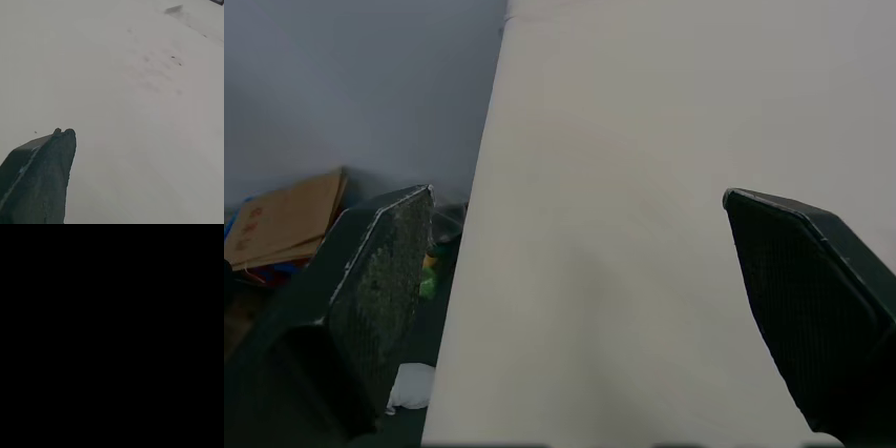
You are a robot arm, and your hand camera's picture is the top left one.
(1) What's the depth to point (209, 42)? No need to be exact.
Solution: 38 cm.
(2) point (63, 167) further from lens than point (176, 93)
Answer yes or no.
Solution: No.
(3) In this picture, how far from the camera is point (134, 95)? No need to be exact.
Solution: 23 cm.
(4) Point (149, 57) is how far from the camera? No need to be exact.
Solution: 29 cm.
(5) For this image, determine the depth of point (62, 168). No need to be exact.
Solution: 9 cm.
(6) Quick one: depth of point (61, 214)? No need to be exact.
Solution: 8 cm.
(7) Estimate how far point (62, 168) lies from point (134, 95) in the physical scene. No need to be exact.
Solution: 15 cm.
